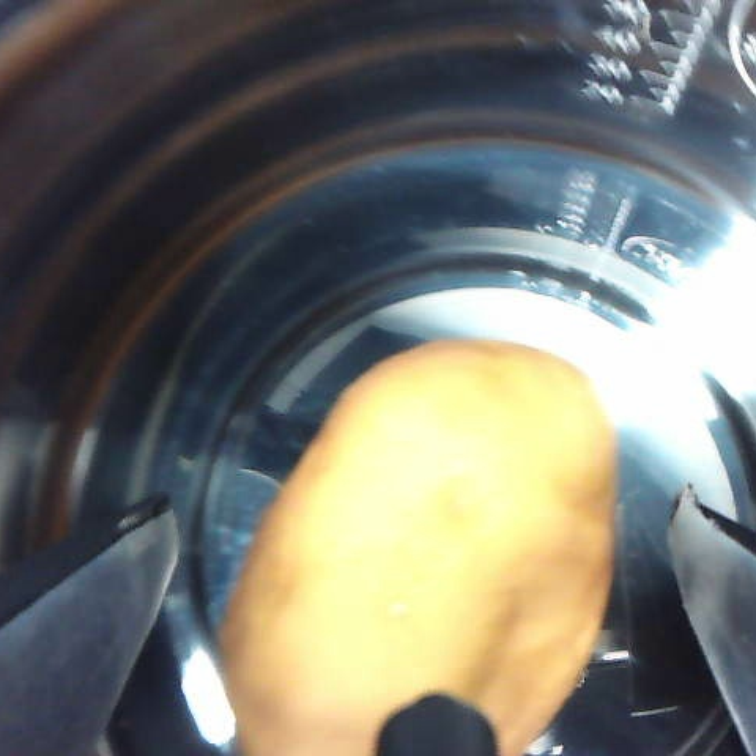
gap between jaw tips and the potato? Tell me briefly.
Straight-line range from the fingertips to the potato: 1.4 inches.

